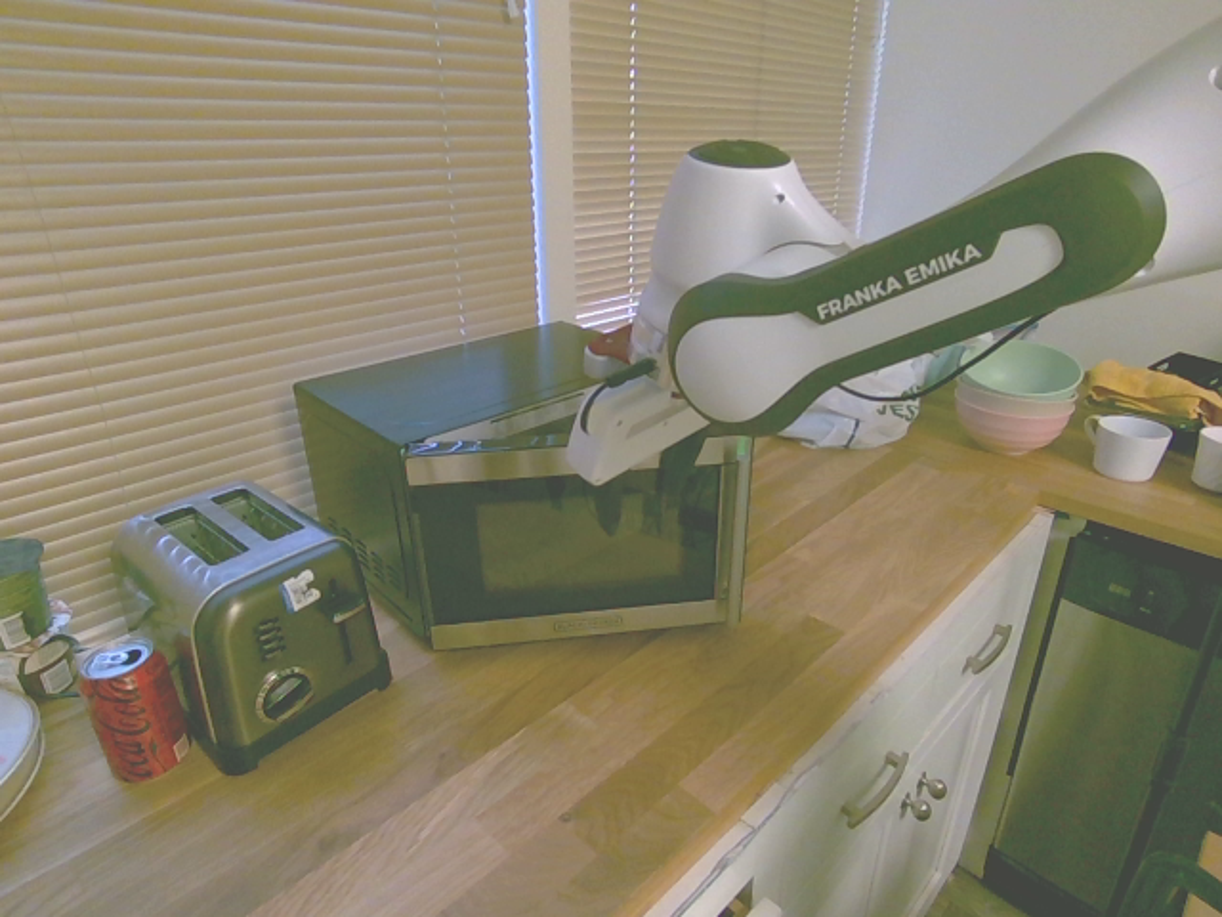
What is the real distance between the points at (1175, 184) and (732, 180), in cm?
23.6
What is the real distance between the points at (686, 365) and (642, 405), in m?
0.131
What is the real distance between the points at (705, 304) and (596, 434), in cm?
16.6
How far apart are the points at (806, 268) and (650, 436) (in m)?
0.206
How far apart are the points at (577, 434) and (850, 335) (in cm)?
24.8
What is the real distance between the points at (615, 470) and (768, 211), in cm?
23.0
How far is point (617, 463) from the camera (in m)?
0.604
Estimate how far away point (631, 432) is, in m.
0.595
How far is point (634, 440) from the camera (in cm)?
60.2
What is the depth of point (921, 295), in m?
0.369
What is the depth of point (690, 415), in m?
0.646
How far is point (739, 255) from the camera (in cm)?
50.7
